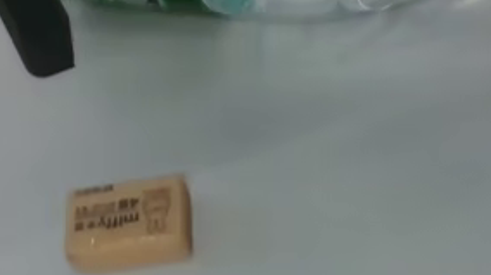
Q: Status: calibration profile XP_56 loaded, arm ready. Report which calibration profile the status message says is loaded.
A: XP_56
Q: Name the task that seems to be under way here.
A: Possibly picking up a small item
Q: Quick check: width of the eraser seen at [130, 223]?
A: 2.3 cm.
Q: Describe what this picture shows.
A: A small tan block with dark printing and a cartoon figure sits on a pale surface, with a dark gripper tip at the upper left and some shiny clear and green items along the top edge.
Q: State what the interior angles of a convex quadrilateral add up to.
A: They add up to 360 degrees.
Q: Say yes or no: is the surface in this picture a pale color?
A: Yes, the surface is a pale grayish white.
